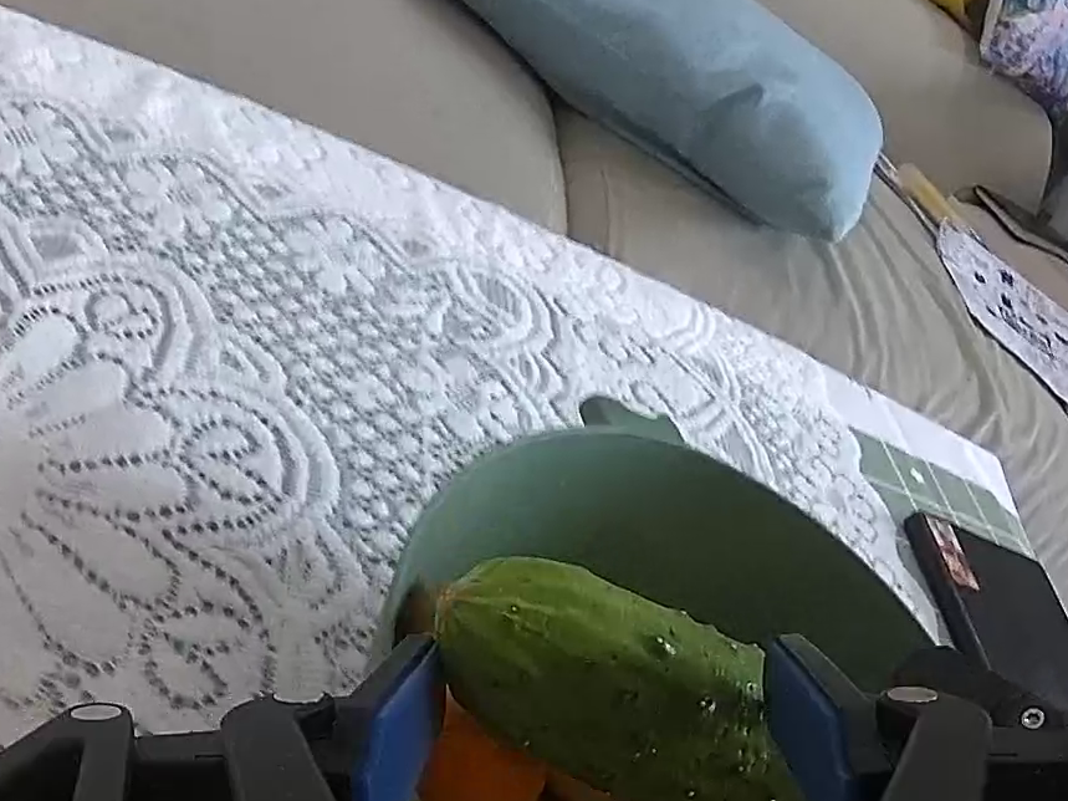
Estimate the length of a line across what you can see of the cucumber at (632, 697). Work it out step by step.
Real span ≈ 3.3 cm
Edges: (594, 787), (671, 610)
Span in pixels = √((671 - 594)² + (787 - 610)²) = 193 px
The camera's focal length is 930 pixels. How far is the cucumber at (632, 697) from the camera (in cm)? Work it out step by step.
Distance from the camera = focal length · real span / span in pixels = 930 · 3.3 / 193 = 15.9 cm
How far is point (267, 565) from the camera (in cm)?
26.1
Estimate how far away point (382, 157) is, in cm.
48.2
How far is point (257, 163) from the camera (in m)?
0.403
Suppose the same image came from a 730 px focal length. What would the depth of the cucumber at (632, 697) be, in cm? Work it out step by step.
Distance from the camera = focal length · real span / span in pixels = 730 · 3.3 / 193 = 12.5 cm
